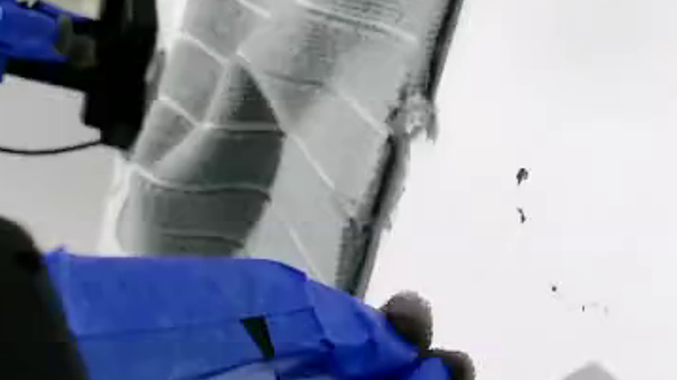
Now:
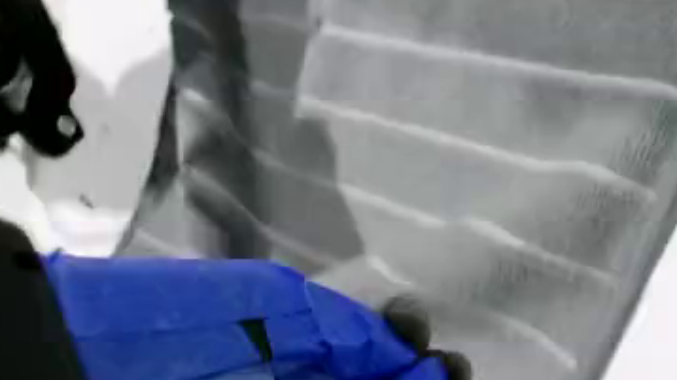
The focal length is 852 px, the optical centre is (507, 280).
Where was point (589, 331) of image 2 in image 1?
[423, 1]
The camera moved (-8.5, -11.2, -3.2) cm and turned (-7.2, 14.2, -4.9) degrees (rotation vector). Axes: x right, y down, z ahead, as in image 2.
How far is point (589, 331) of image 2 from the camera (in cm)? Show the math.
Same point in image 1: (423, 1)
Lens distortion: small
Without the rotation = (423, 1) rotated by (7.2, -14.2, 4.9) degrees = (221, -160)
Shift in y = -160 − 331 = -491 px
Pixels from centre = -160 − 280 = -440 px
Depth = (focal length × move down − pixels from centre × move ahead) ÷ shift = (852 × (-11.2) − (-440) × (-3.2)) ÷ (-491) = (-9542.4 − 1408) ÷ (-491) = -10950.4 ÷ (-491) = 22.3 cm
